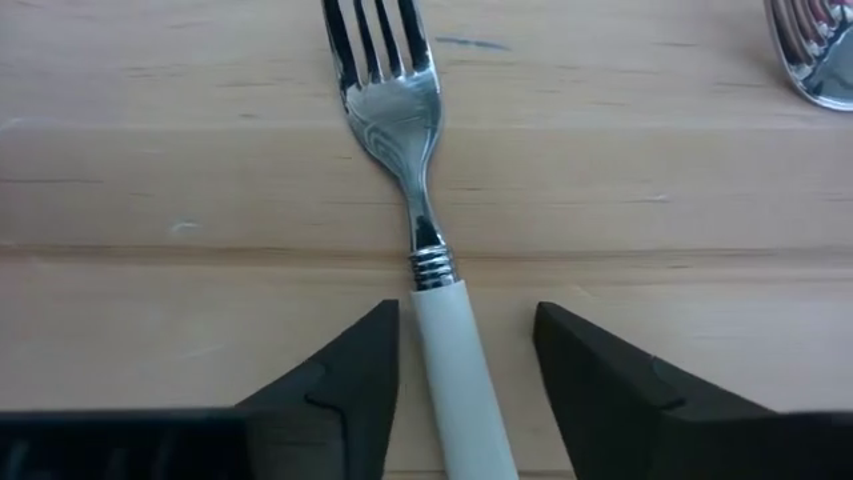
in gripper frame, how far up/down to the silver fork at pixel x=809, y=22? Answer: 0.070 meters up
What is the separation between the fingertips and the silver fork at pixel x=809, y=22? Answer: 0.106 meters
